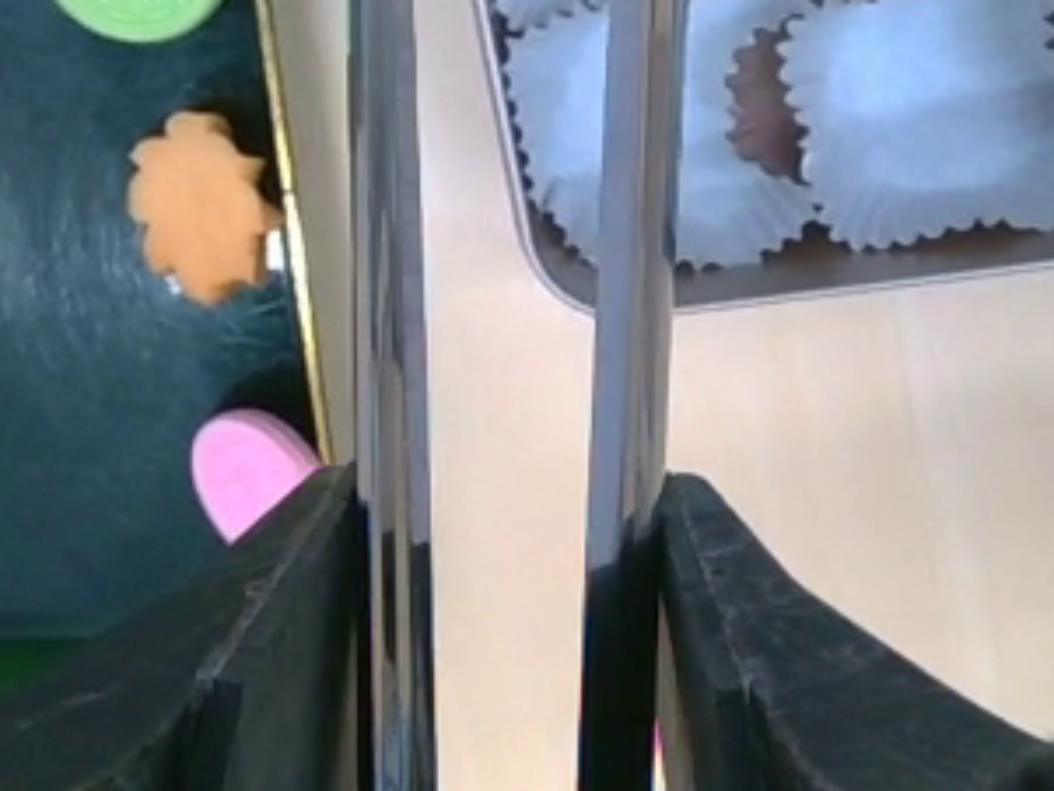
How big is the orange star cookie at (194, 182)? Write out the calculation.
True span ≈ 4.2 cm
Edge pixels: (170, 116), (235, 293)
Span in pixels = √((235 - 170)² + (293 - 116)²) = 189 px
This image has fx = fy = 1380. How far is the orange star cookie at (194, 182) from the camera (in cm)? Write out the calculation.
Depth = focal length · true span / span in pixels = 1380 · 4.2 / 189 = 30.7 cm
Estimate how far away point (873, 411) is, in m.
0.345
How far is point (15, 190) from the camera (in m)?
0.327
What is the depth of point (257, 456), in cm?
33.6
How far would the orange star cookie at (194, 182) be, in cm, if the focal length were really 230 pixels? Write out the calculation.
Depth = focal length · true span / span in pixels = 230 · 4.2 / 189 = 5.1 cm
